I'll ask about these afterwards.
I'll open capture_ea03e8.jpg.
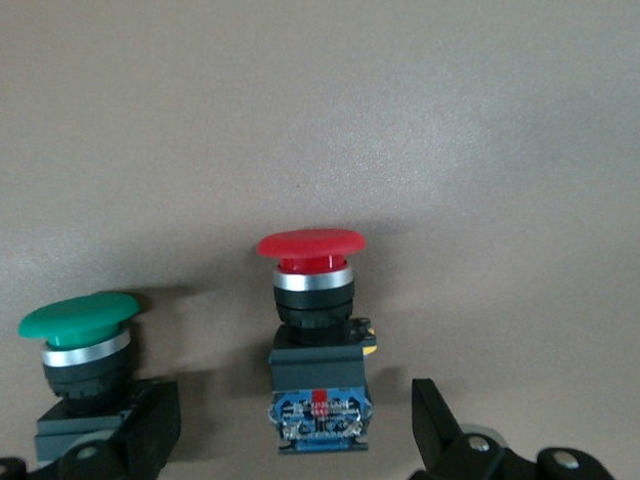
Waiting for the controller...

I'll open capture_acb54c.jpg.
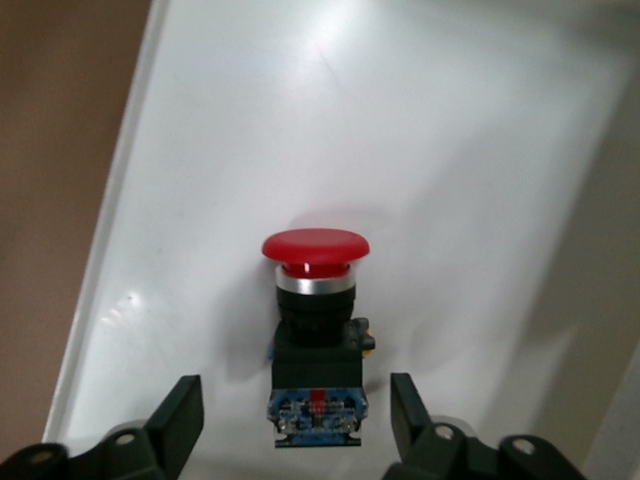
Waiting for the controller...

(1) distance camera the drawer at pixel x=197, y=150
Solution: About 0.161m.
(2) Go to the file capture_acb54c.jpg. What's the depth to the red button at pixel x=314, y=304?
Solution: About 0.141m.
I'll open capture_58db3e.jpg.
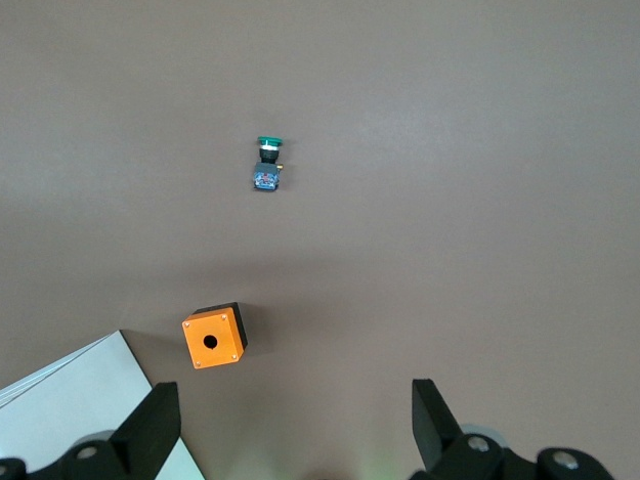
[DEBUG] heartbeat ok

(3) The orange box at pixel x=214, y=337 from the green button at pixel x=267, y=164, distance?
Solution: About 0.278m.
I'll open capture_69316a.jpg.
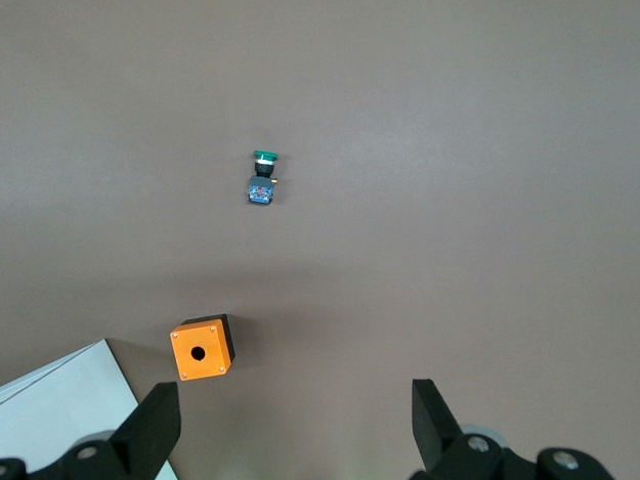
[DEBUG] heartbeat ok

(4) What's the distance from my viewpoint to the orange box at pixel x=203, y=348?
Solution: About 0.594m.
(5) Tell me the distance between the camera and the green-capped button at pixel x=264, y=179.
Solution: About 0.604m.
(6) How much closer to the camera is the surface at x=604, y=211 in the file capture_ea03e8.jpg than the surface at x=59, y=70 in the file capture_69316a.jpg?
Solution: 0.457m.
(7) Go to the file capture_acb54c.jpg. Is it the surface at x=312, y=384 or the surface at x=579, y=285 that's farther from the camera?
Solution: The surface at x=579, y=285.
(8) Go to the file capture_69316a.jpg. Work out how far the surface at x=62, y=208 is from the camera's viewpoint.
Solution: About 0.642m.
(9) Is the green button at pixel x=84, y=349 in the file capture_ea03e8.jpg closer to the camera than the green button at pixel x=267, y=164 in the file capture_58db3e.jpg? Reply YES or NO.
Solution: YES.
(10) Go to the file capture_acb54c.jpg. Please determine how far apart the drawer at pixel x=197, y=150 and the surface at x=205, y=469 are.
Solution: About 0.147m.
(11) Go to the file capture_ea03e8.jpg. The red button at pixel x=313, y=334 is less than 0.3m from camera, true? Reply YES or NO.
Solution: YES.
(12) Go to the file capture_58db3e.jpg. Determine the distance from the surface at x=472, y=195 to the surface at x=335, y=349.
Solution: About 0.330m.
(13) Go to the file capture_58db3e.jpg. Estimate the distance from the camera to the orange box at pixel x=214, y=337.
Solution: About 0.612m.
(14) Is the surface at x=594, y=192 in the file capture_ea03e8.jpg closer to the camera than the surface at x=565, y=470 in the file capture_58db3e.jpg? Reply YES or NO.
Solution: NO.
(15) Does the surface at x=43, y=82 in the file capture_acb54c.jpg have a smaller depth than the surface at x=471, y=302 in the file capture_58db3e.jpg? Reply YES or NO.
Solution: YES.
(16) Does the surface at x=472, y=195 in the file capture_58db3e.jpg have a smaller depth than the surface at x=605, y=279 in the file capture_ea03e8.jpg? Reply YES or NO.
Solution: NO.
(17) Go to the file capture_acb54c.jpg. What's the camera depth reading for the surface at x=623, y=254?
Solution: About 0.171m.
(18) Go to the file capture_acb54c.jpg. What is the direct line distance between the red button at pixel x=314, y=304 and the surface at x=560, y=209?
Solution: About 0.113m.
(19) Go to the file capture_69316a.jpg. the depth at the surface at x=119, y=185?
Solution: About 0.635m.
